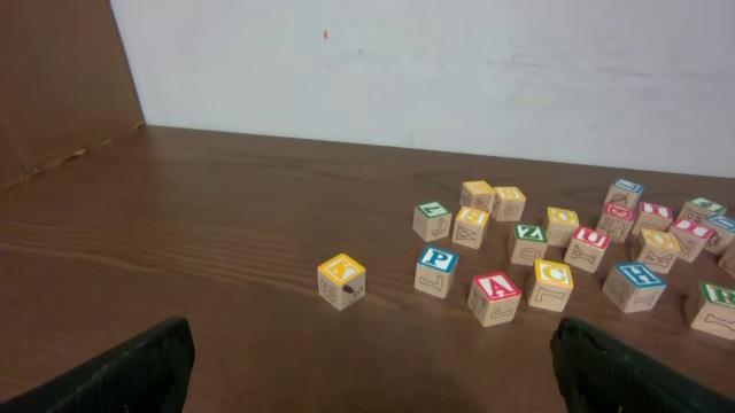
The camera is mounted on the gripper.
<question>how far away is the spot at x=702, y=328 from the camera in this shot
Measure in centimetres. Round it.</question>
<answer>approx. 31 centimetres</answer>
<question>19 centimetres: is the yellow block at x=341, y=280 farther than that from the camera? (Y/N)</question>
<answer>Y</answer>
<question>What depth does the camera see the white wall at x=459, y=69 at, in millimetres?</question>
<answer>approx. 547 millimetres</answer>
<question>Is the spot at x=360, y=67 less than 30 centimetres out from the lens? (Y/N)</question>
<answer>N</answer>
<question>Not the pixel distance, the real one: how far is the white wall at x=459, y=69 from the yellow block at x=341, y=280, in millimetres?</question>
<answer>approx. 390 millimetres</answer>
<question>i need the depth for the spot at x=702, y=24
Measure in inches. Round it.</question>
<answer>approx. 19 inches</answer>
